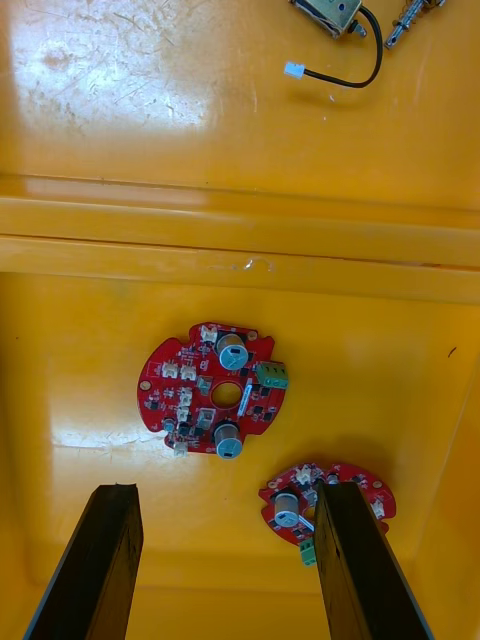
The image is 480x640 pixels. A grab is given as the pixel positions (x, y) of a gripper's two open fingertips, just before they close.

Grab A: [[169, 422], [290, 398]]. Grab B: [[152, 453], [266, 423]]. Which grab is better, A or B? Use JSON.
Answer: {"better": "B", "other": "finger_hits_object"}

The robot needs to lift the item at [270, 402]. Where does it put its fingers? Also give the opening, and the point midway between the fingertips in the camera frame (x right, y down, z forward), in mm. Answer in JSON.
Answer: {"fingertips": [[131, 359], [280, 347]], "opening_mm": 90, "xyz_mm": [-15, 26, 236]}

